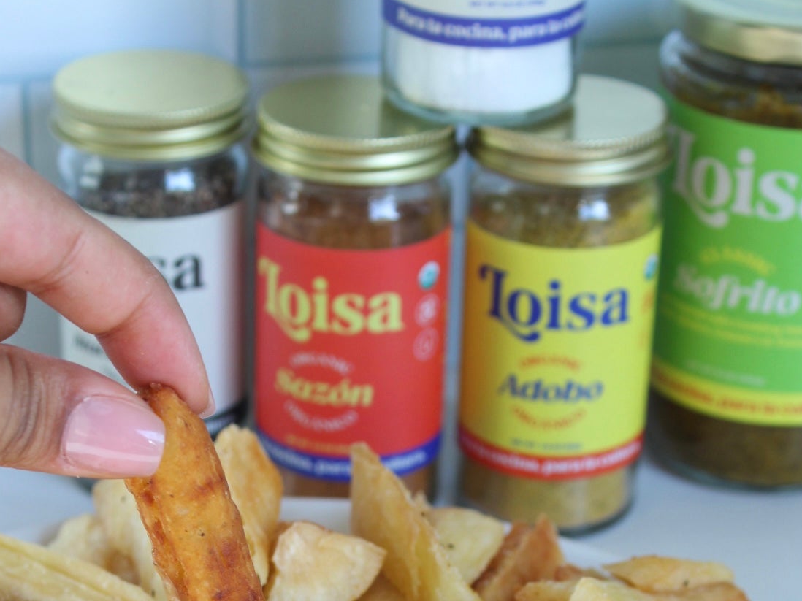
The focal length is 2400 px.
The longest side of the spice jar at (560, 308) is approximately 0.116 meters.
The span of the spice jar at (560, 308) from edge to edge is 0.049 meters.
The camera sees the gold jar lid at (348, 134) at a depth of 0.603 meters.
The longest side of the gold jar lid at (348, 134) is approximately 0.051 meters.
